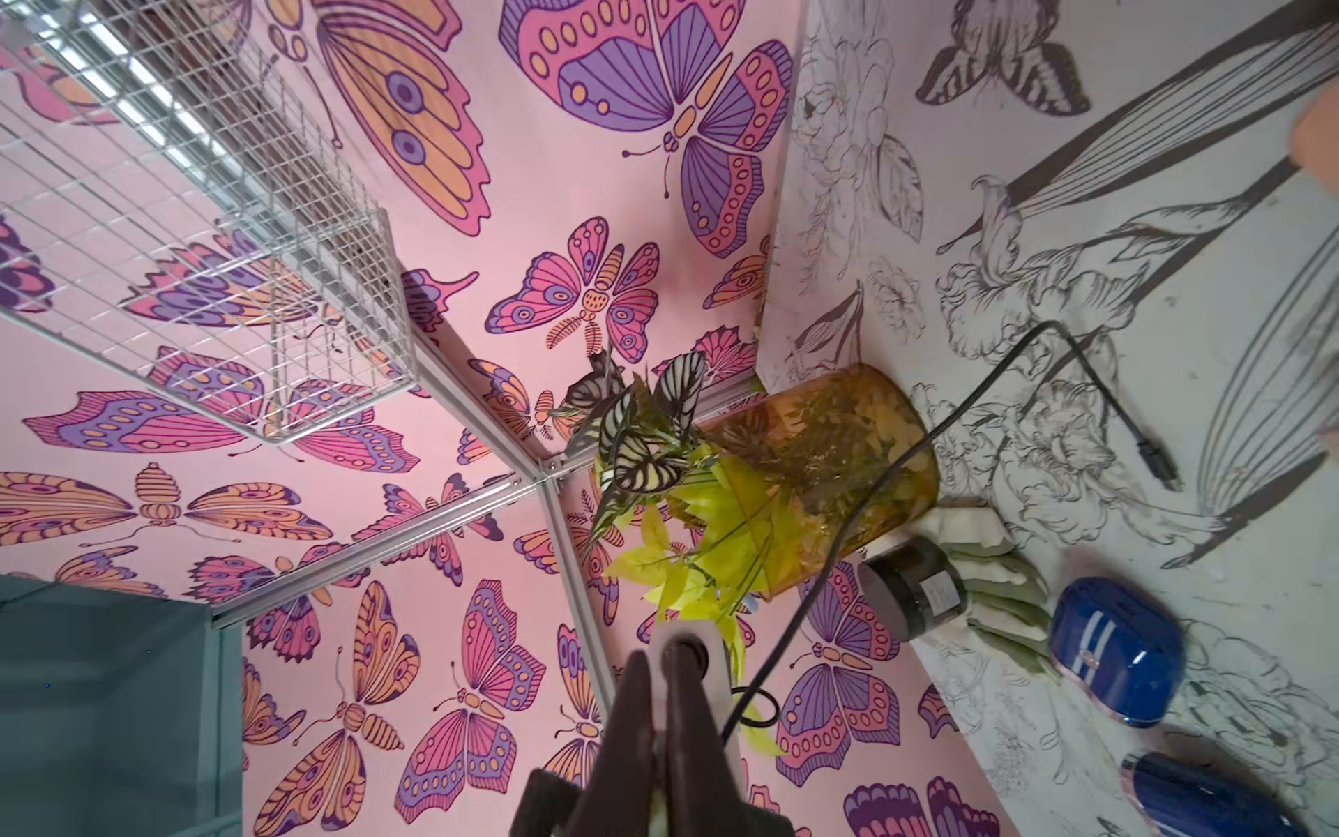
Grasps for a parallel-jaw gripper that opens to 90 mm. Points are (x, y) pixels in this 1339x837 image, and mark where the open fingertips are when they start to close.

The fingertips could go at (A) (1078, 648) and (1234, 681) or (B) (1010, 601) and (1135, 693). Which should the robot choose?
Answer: A

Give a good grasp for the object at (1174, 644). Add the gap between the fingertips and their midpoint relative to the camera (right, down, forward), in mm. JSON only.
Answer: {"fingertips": [[1071, 561], [1204, 737]], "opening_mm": 89, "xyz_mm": [265, 121, 262]}

